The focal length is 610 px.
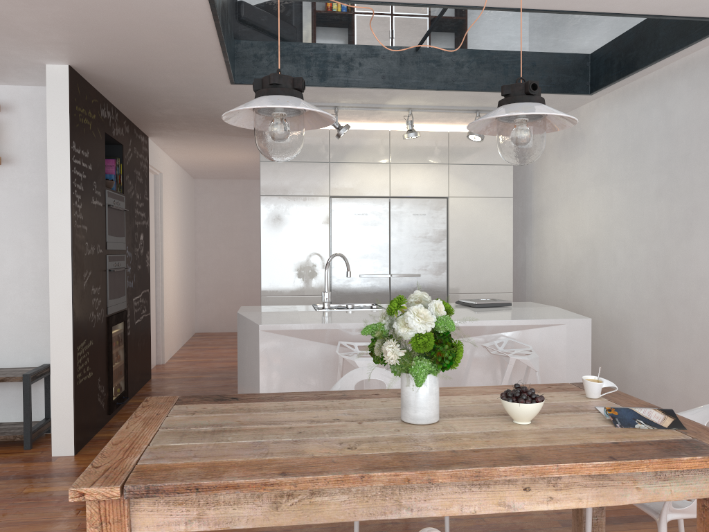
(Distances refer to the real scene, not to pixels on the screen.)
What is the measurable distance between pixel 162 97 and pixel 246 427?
3.46m

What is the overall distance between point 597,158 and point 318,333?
106 inches

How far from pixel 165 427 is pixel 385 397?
2.78 ft

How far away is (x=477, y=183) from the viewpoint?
5.84 m

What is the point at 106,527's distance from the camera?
5.07 ft

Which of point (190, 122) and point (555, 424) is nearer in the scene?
point (555, 424)

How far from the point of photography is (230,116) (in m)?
2.02

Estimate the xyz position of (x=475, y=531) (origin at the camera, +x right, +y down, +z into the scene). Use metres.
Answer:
(0.56, 1.24, 2.87)

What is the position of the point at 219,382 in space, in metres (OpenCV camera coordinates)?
(-1.36, 1.17, 6.21)

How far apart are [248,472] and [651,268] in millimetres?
3465

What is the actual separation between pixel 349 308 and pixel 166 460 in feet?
8.77

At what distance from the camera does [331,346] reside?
151 inches

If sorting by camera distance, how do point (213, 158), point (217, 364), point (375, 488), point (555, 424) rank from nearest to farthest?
point (375, 488) < point (555, 424) < point (217, 364) < point (213, 158)

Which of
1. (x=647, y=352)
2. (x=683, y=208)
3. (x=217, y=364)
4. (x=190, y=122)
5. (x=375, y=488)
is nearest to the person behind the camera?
(x=375, y=488)

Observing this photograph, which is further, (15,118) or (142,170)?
(142,170)

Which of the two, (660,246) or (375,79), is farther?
(375,79)

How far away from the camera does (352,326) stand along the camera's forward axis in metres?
3.78

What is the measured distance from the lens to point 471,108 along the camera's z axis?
5.09 meters

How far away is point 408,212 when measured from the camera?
577 cm

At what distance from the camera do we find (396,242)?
5.76 meters

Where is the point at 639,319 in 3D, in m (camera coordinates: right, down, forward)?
(1.99, 0.38, 4.29)

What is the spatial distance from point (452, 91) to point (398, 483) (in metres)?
3.60

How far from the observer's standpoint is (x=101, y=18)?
3.14m
